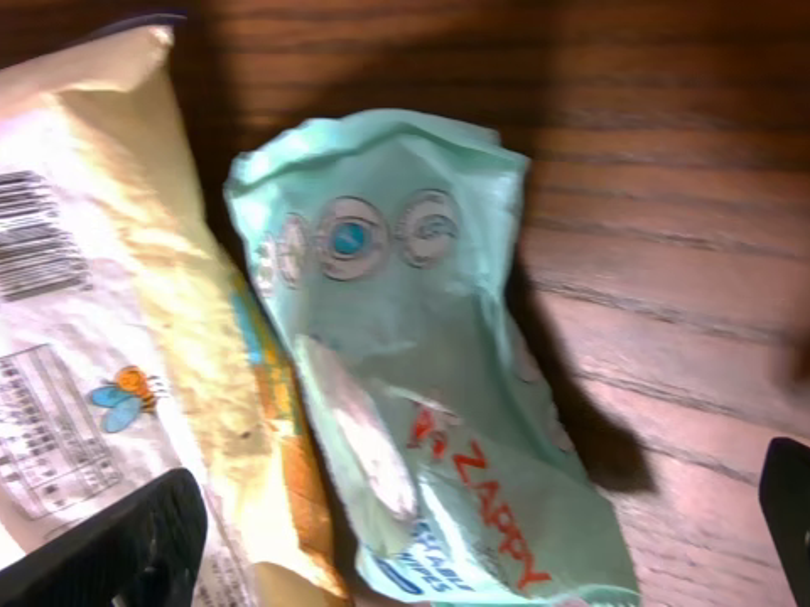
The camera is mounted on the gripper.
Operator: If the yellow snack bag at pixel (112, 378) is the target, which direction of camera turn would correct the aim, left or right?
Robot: left
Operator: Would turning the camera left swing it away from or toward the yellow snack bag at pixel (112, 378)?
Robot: toward
